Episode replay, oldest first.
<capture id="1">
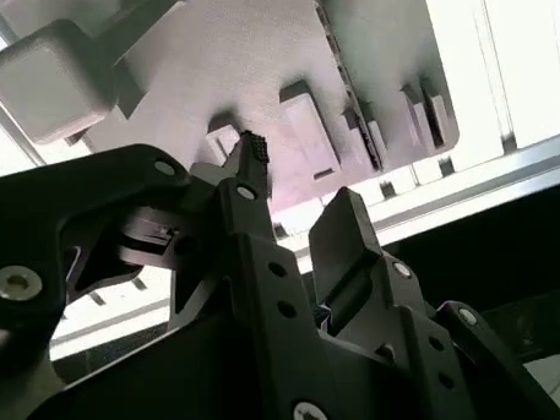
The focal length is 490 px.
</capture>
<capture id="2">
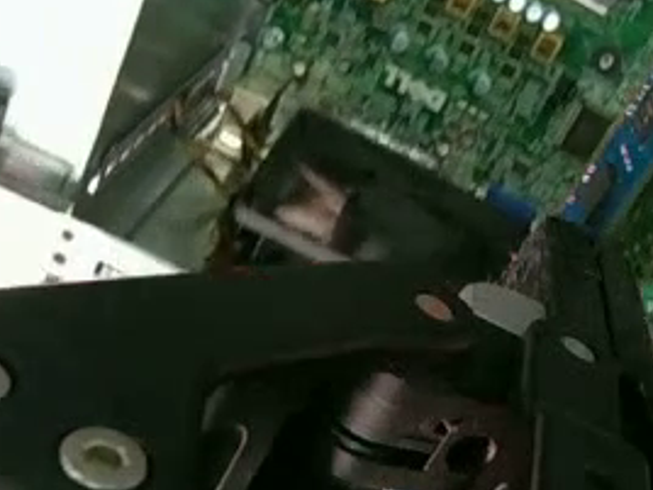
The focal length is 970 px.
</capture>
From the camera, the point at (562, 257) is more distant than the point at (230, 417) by 5.2 cm.
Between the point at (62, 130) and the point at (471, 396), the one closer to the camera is the point at (471, 396).
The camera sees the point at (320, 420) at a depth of 11.0 cm.
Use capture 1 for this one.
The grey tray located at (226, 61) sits 27.0 cm from the camera.
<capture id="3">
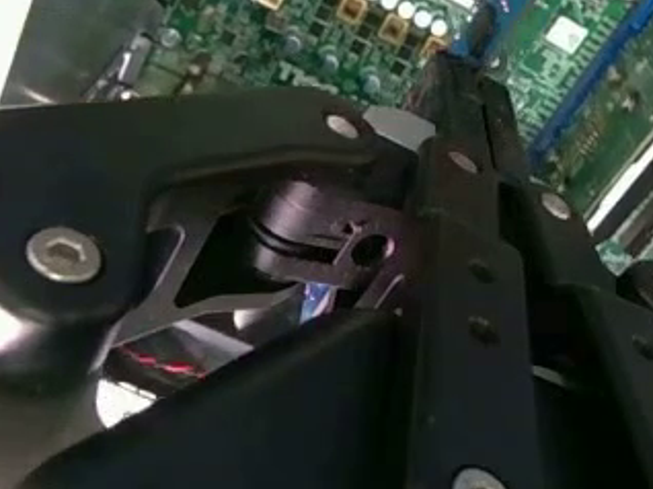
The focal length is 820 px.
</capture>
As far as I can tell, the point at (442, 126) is 14.2 cm from the camera.
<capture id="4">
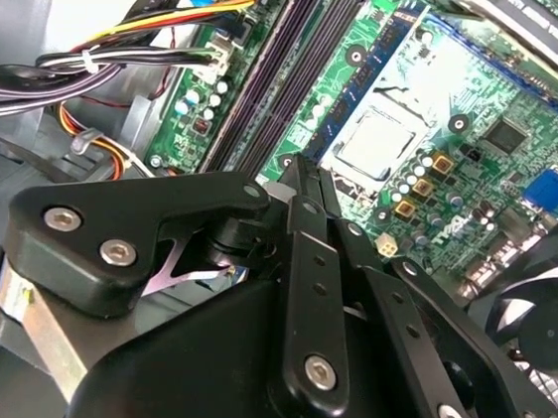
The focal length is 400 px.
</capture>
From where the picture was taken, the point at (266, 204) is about 11.8 cm away.
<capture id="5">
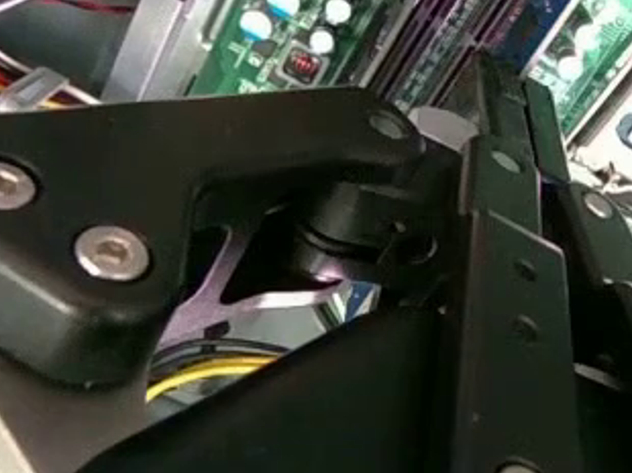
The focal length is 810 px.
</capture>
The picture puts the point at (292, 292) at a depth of 11.4 cm.
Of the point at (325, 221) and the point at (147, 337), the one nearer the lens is the point at (147, 337).
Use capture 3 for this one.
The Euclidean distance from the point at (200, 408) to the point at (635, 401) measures 4.5 cm.
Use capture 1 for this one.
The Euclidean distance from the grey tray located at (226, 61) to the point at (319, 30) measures 5.3 cm.
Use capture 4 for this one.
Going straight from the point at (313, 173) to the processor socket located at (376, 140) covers 9.2 cm.
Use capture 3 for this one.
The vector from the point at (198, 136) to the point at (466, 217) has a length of 3.9 cm.
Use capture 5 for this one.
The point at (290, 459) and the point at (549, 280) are 4.0 cm apart.
